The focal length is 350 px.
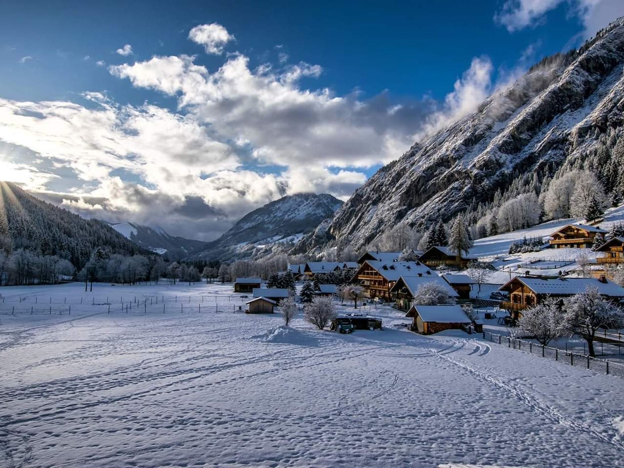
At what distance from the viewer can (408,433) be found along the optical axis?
1443cm

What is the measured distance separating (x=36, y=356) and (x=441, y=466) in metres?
31.9

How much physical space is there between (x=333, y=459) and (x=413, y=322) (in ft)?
125

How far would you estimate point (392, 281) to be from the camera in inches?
3002

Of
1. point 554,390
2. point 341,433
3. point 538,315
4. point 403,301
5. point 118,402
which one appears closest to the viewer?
point 341,433

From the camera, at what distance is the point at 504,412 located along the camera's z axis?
1737 centimetres

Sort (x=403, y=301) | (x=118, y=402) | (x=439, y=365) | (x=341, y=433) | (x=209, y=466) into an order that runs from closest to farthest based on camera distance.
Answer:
(x=209, y=466) < (x=341, y=433) < (x=118, y=402) < (x=439, y=365) < (x=403, y=301)

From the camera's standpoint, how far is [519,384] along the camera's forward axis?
22109 millimetres

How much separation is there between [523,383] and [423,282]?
41.0 meters

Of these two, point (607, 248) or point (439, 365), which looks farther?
point (607, 248)

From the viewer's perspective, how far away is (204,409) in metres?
16.7

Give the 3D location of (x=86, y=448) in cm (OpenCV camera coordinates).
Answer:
(-825, 791, 1283)

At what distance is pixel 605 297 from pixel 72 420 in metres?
56.9

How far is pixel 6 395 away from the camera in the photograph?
18788 mm

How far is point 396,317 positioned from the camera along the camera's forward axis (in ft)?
188

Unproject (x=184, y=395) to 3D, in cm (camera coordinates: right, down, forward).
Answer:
(-682, 872, 1876)

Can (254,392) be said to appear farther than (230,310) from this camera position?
No

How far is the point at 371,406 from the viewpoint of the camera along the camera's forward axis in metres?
17.6

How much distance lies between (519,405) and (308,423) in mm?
11609

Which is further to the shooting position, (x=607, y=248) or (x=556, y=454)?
(x=607, y=248)

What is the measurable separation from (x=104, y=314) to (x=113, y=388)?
45642mm

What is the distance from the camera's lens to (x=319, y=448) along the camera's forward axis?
12.9 metres

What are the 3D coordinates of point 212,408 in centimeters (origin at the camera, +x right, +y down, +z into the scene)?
(-481, 848, 1696)
